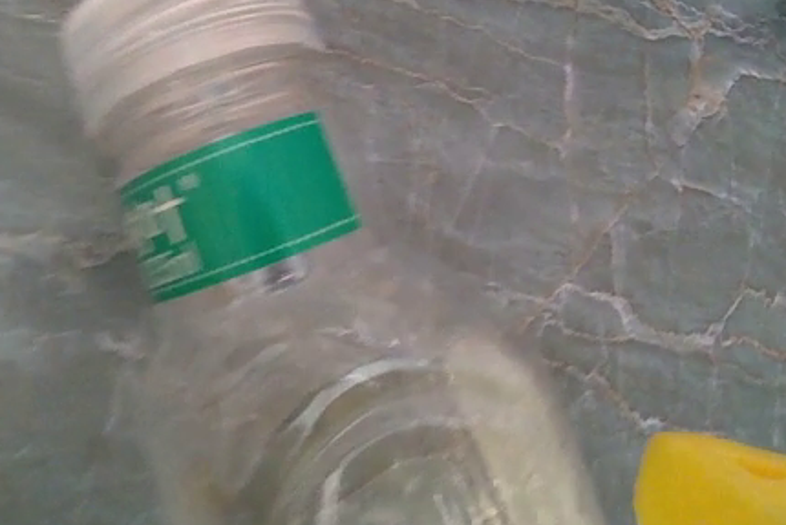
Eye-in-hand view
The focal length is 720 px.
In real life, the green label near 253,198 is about 3.1 centimetres long.
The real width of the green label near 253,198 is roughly 1.9 centimetres.
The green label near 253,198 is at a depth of 10.1 centimetres.
